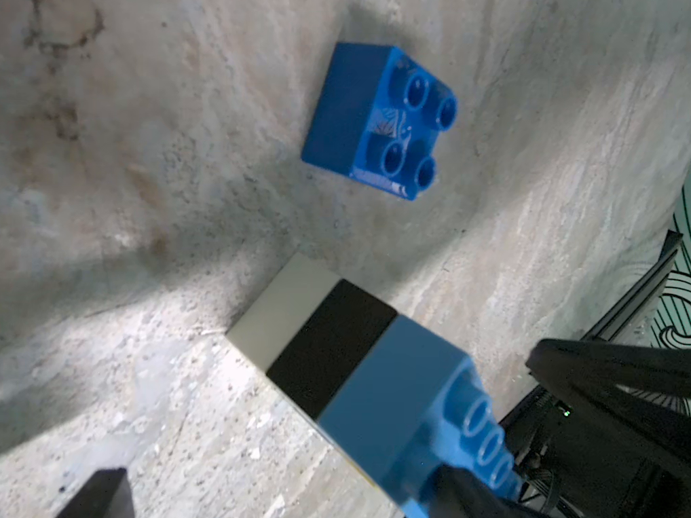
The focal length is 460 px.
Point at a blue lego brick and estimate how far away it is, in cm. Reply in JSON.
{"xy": [387, 108], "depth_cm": 11.6}
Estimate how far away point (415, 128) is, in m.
0.124
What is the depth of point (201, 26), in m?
0.099
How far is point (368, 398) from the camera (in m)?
0.102
